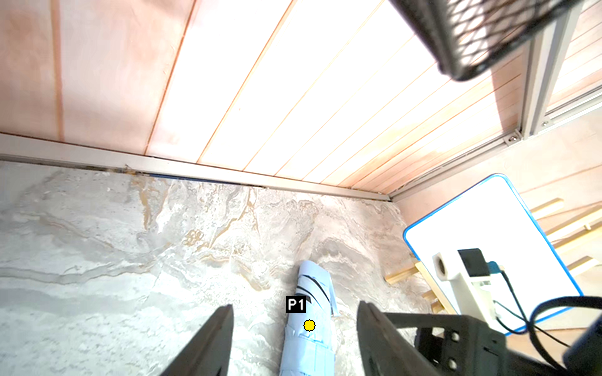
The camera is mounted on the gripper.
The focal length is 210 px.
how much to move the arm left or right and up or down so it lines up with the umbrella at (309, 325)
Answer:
right by 17 millimetres; down by 161 millimetres
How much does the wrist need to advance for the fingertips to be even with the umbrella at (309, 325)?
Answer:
97 millimetres
